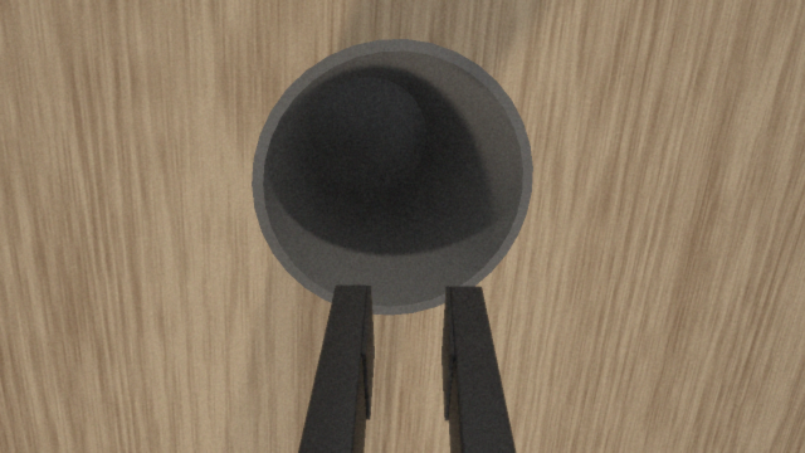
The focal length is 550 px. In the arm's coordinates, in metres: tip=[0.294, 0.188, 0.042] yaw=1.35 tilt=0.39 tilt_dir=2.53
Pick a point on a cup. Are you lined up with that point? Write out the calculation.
Cup: at (393, 174)
Going straight down, the gripper lands at: (362, 177)
Offset right in the image ≈ 0.014 m
Offset up in the image ≈ 0.001 m
Image right, in the arm's axes = (cos(yaw), sin(yaw)) = (cos(1.35), sin(1.35)) = (0.219, 0.976)
Image up, in the arm's axes = (-sin(yaw), cos(yaw)) = (-0.976, 0.219)
Move = offset right × image right + offset up × image up = 0.014 × (0.219, 0.976) + 0.001 × (-0.976, 0.219) = (0.002, 0.014) m
New position = tip + move = (0.294, 0.188) + (0.002, 0.014) = (0.296, 0.202) m
Distance to move = √(0.002² + 0.014²) = 0.014 m
Lined up (within 0.02 m)? 0.014 < 0.02, so yes
